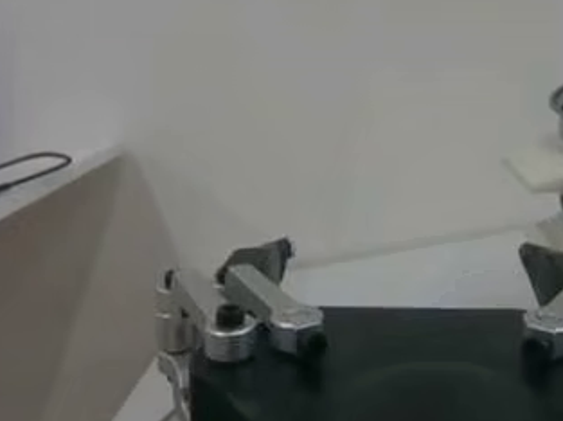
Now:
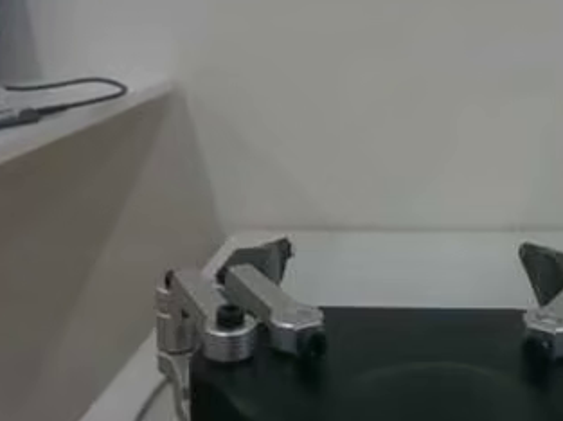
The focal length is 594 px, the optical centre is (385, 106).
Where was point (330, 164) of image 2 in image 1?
[291, 203]
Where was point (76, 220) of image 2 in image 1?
[42, 304]
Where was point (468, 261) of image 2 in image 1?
[440, 275]
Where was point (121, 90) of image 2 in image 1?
[65, 161]
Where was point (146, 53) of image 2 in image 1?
[91, 122]
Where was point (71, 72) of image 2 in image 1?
[14, 153]
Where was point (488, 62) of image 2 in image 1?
[428, 77]
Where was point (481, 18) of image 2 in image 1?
[414, 37]
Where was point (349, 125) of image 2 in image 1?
[304, 160]
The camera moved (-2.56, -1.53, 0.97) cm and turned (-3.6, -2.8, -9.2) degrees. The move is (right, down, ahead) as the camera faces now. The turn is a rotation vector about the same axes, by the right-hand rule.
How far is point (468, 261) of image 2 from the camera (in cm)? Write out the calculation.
Same point in image 1: (440, 275)
Lens distortion: small
Without the rotation = (440, 275) rotated by (3.6, 2.8, 9.2) degrees = (444, 245)
Disparity in x = 444 − 468 = -24 px
Pixels from centre = 444 − 385 = 59 px
Depth = (focal length × move right − pixels from centre × move ahead) ÷ disparity = (594 × (-2.56) − 59 × 0.97) ÷ (-24) = (-1520.64 − 57.23) ÷ (-24) = -1577.87 ÷ (-24) = 65.7 cm
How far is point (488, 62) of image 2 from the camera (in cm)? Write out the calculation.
Same point in image 1: (428, 77)
Lens distortion: small
Without the rotation = (428, 77) rotated by (3.6, 2.8, 9.2) degrees = (465, 49)
Disparity in x = 465 − 488 = -23 px
Pixels from centre = 465 − 385 = 80 px
Depth = (focal length × move right − pixels from centre × move ahead) ÷ disparity = (594 × (-2.56) − 80 × 0.97) ÷ (-23) = (-1520.64 − 77.6) ÷ (-23) = -1598.24 ÷ (-23) = 69.5 cm
